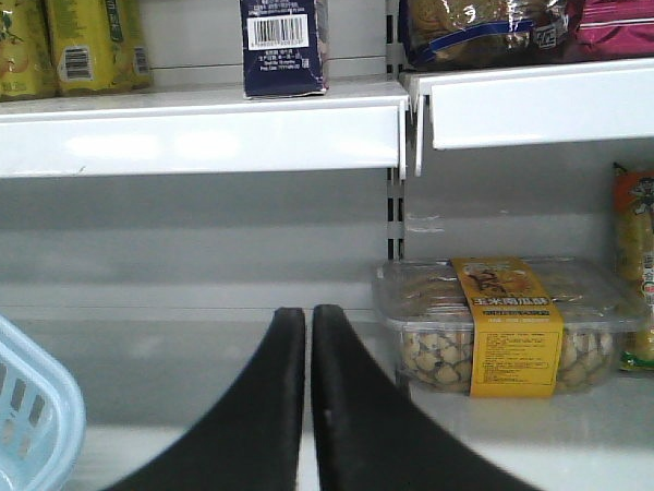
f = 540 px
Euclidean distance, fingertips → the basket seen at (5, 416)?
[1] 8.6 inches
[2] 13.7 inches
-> 2
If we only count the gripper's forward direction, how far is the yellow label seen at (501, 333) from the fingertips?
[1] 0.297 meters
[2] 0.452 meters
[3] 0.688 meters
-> 1
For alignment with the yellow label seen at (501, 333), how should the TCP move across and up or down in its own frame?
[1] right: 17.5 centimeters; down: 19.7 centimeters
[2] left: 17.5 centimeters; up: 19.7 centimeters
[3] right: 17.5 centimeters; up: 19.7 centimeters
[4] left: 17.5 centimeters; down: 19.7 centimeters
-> 1
